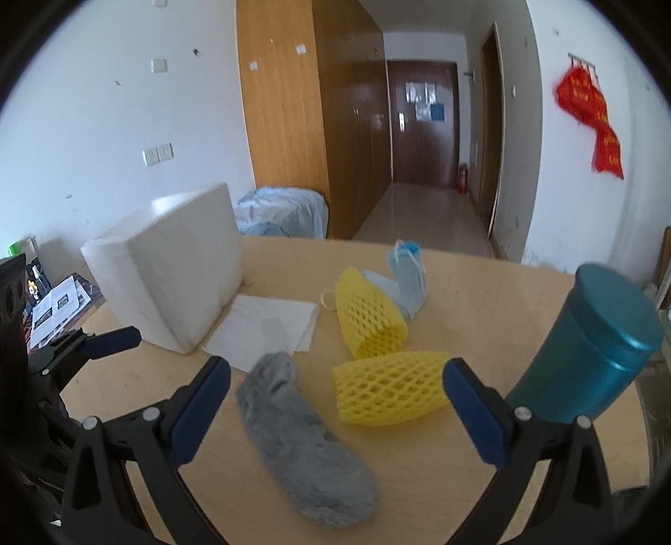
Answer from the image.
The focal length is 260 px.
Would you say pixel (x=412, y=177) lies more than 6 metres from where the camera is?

No.

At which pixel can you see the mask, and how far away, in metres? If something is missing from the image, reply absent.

(x=407, y=273), 0.266 metres

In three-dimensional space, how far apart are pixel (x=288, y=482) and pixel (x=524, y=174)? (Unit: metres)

Approx. 1.791 metres.

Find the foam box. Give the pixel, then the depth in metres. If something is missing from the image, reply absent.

(x=168, y=277), 0.231 metres

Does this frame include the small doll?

No.

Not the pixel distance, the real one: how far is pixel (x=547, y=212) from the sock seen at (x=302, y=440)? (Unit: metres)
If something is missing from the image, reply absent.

Approx. 1.578 metres.

